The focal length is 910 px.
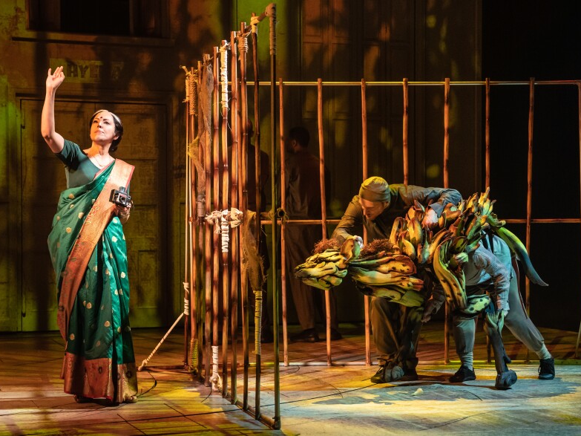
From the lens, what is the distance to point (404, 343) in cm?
528

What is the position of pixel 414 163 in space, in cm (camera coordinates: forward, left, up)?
(817, -112, 50)

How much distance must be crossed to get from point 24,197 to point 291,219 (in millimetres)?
2184

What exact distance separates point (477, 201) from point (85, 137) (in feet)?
12.4

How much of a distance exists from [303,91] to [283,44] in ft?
1.53

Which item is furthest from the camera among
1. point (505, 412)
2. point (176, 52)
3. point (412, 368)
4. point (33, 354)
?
point (176, 52)

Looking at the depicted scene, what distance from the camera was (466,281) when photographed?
16.4 feet

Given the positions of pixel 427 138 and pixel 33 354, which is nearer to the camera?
pixel 33 354

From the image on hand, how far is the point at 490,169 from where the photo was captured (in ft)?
26.6

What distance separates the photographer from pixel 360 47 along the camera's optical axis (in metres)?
8.05

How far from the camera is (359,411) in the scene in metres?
4.40

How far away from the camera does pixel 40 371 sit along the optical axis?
564cm

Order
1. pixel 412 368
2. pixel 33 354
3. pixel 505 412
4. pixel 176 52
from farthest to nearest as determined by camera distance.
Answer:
pixel 176 52 → pixel 33 354 → pixel 412 368 → pixel 505 412

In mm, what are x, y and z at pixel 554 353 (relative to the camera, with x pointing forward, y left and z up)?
(6391, -1865, -953)

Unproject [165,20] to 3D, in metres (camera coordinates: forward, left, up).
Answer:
(7.64, 1.05, 1.66)

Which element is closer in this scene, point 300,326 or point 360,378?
point 360,378

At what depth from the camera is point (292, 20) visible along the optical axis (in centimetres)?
791

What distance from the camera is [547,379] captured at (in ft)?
17.3

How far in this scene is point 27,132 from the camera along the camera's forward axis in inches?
291

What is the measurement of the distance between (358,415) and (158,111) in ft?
13.4

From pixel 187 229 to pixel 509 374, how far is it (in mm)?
2104

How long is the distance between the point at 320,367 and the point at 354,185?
8.43 ft

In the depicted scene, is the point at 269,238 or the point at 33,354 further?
the point at 269,238
